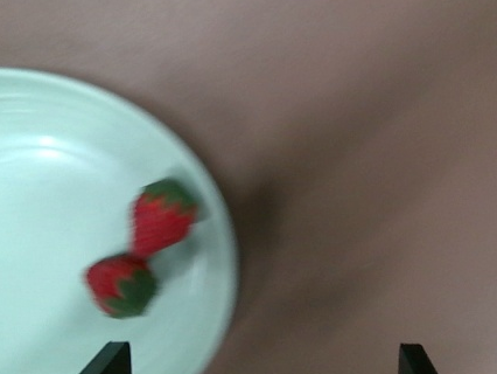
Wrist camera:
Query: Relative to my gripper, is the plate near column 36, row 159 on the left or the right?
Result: Left.
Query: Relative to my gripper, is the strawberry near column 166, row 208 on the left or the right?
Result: Left.
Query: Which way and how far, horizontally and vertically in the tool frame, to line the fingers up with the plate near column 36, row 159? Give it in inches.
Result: 4.6 in to the left, 2.7 in up.
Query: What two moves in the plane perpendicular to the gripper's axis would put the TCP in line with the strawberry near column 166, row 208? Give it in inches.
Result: 2.1 in to the left, 1.7 in up.
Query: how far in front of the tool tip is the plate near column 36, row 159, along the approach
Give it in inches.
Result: 2.5 in.
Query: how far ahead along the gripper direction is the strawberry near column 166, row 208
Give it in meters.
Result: 0.058 m.
